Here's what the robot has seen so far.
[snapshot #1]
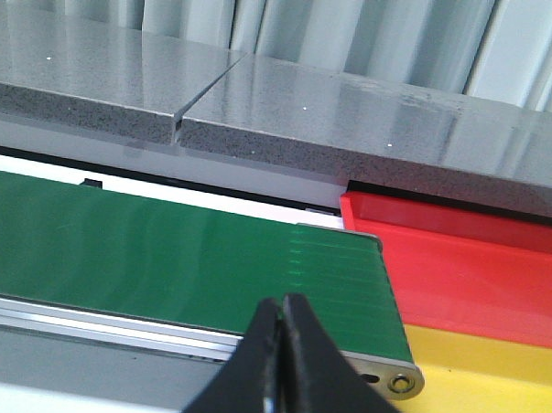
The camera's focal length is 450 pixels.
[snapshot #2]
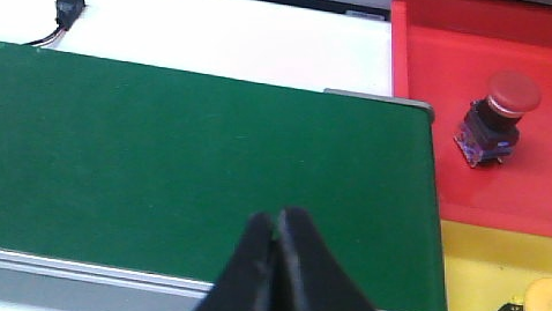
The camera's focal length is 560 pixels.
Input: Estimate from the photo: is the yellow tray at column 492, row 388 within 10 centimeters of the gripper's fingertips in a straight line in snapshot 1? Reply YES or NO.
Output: NO.
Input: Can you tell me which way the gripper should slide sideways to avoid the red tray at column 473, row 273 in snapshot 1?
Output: Left.
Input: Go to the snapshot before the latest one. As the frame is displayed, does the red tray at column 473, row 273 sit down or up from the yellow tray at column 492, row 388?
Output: Up.
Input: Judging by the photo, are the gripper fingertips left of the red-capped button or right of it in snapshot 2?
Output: Left.
